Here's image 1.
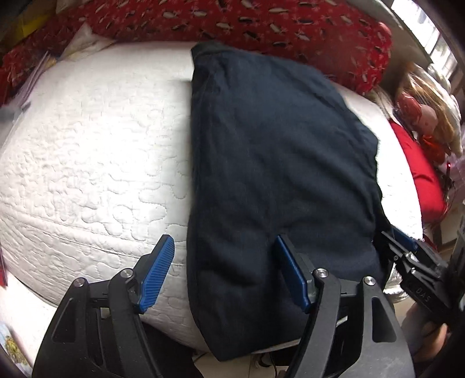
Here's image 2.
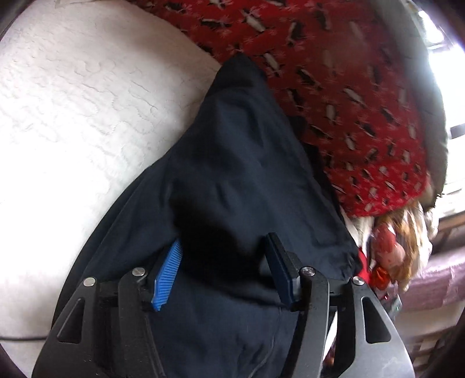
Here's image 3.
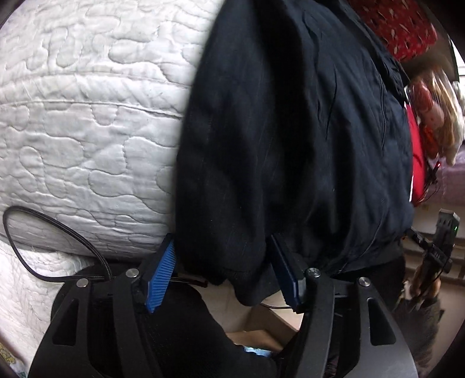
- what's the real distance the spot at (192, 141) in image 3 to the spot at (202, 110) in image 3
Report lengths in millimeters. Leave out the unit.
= 16
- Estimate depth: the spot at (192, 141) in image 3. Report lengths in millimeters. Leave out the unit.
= 88
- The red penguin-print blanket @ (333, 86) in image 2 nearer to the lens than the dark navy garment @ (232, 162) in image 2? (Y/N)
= N
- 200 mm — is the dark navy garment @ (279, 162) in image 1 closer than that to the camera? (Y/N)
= Y
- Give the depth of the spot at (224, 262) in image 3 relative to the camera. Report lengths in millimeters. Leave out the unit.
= 103
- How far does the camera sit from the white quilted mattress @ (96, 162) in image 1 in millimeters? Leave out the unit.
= 150
